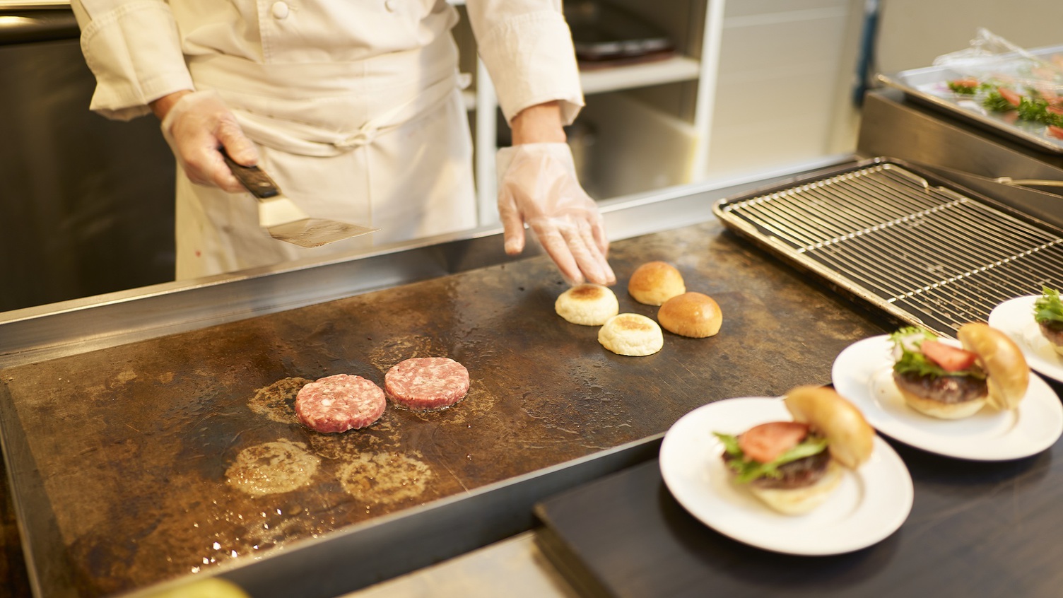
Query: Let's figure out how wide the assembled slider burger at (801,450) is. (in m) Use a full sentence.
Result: The assembled slider burger at (801,450) has a width of 0.083 m.
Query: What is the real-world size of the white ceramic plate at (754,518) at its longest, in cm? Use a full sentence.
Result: At its longest, the white ceramic plate at (754,518) measures roughly 19.8 cm.
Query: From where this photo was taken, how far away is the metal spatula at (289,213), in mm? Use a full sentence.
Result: Relative to the camera, the metal spatula at (289,213) sits at a depth of 1120 mm.
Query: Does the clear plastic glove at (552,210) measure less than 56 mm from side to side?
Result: No.
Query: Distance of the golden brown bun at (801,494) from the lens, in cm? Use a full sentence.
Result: Seen from the camera, the golden brown bun at (801,494) lies at a depth of 86.6 cm.
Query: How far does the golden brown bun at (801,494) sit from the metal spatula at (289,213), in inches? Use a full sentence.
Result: The Euclidean distance from the metal spatula at (289,213) to the golden brown bun at (801,494) measures 22.1 in.
